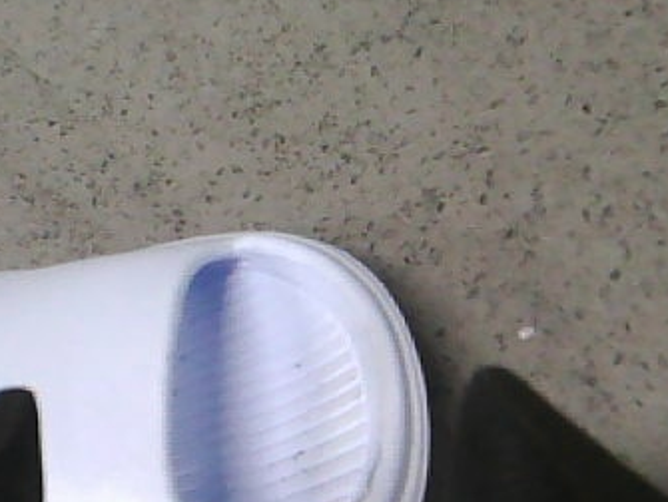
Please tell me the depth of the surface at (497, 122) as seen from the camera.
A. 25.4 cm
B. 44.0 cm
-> A
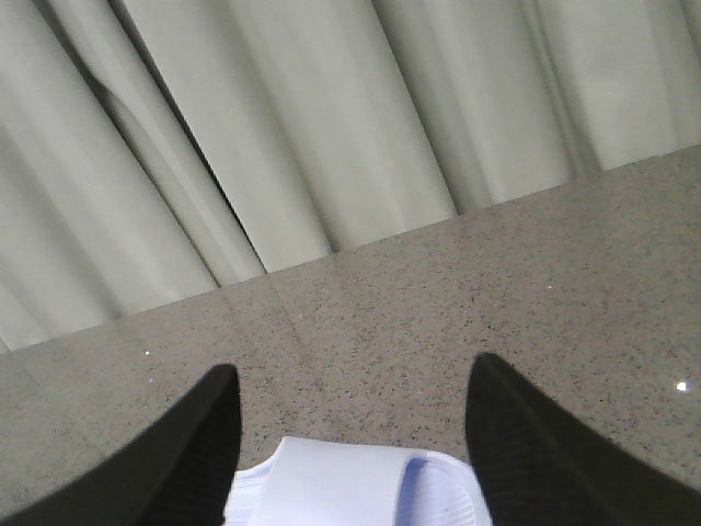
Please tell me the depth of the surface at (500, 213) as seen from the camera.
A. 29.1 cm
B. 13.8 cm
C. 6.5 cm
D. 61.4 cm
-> D
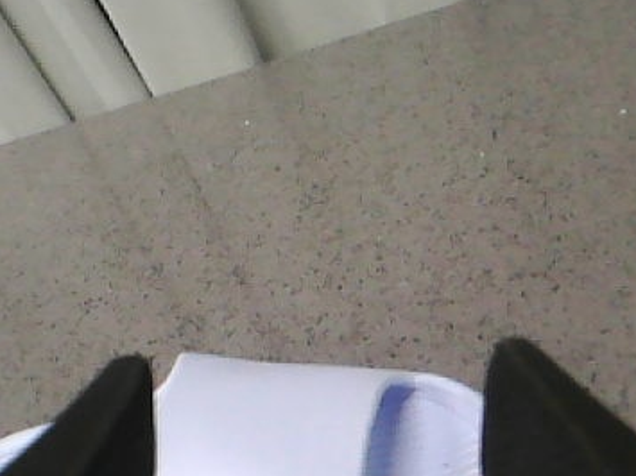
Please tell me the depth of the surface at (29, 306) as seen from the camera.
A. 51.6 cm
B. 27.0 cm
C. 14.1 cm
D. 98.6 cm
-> A
